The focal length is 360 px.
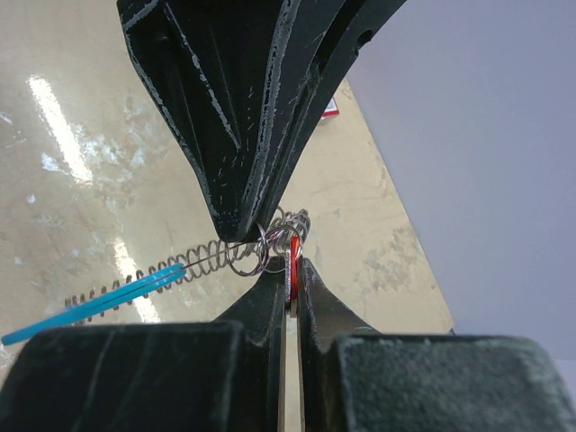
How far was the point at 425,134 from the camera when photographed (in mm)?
662

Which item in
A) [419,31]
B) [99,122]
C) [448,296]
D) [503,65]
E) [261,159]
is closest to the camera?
[261,159]

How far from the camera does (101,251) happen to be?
1.413 feet

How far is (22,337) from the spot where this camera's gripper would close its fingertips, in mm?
376

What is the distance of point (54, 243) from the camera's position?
0.406 meters

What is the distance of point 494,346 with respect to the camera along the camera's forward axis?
3.3 centimetres

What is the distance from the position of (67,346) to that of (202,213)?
0.492m

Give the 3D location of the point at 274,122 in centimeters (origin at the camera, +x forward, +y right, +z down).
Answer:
(10.7, -0.6, -3.0)

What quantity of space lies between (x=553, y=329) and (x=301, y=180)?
20.48 inches

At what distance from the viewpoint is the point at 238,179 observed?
12.0cm

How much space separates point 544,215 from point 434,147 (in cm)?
21.5

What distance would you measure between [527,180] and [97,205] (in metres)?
0.636

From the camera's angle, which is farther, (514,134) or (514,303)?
(514,303)

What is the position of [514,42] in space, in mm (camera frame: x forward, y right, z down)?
(509, 319, -260)

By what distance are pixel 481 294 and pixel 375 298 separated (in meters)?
0.225

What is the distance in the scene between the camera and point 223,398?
34 mm

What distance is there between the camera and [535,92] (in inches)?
20.20

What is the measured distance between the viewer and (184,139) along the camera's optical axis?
12.5 centimetres

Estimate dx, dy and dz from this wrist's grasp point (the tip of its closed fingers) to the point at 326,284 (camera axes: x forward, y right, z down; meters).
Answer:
(0.455, 0.054, 0.090)

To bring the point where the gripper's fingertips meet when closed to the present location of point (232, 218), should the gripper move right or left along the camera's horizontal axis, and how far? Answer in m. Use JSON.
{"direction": "left", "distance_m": 0.021}

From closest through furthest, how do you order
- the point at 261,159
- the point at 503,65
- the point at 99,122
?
the point at 261,159 < the point at 99,122 < the point at 503,65

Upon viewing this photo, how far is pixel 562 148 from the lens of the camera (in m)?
0.515

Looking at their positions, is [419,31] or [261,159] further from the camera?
[419,31]

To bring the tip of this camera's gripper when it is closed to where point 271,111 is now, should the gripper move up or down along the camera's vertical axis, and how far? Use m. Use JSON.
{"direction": "up", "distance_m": 0.050}

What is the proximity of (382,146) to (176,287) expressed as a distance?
499 millimetres

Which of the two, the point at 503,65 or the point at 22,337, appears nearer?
the point at 22,337

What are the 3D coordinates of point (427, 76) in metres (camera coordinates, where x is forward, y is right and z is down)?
(0.619, 0.232, -0.256)
